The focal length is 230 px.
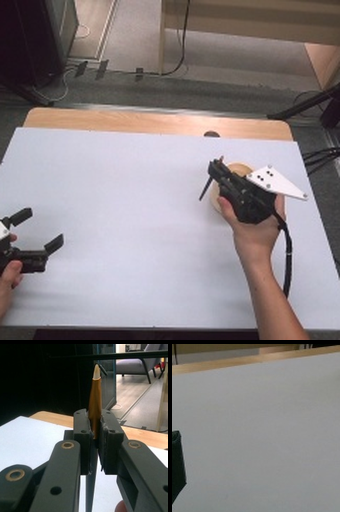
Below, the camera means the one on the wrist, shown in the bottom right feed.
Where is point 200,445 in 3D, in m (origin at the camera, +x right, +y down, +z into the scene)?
(-0.058, 0.019, 0.244)

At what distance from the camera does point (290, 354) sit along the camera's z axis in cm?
59.5

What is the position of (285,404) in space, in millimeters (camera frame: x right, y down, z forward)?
(43, -35, 333)

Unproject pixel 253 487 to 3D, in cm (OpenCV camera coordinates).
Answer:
(-0.2, 5.3, 20.1)

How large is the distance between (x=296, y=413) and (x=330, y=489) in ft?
0.445

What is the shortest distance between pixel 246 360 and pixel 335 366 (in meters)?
0.204

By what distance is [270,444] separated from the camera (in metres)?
0.252

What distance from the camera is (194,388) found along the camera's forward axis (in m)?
0.354

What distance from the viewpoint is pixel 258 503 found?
0.616ft

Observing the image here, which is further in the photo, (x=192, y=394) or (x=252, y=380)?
(x=252, y=380)

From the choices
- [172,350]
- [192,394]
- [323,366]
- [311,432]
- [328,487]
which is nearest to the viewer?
[328,487]

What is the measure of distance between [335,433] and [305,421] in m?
0.042

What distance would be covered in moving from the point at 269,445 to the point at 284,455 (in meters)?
0.021

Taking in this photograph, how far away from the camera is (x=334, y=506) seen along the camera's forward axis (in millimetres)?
187

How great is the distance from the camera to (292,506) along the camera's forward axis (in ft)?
0.611

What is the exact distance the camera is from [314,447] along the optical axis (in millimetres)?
252

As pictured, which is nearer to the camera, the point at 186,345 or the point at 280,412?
the point at 280,412

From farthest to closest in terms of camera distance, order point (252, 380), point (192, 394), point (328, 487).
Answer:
point (252, 380) → point (192, 394) → point (328, 487)

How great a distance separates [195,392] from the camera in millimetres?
344

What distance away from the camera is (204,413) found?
0.298m

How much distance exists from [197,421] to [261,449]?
0.090 metres

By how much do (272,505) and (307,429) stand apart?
0.414ft

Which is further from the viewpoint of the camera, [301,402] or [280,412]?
[301,402]
